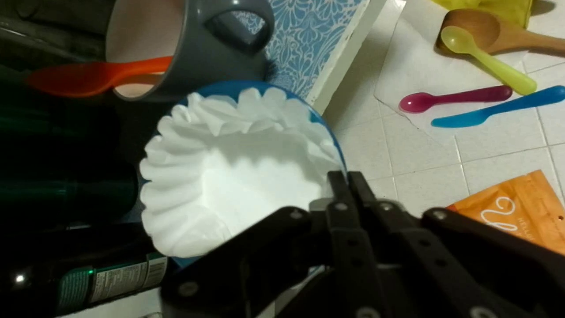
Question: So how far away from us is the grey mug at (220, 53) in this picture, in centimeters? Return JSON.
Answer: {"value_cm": 22.9}

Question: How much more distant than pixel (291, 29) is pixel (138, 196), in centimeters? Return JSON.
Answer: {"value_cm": 11.5}

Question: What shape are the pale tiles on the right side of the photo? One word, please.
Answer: Square

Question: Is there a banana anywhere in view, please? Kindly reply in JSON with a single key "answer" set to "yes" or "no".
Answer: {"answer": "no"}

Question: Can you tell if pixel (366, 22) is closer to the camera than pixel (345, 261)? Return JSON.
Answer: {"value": false}

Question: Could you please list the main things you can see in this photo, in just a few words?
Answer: Coffee filters, mug, spoons, bottles, orange packet

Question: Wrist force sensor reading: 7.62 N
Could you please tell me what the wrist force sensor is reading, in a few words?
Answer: 7.62 N

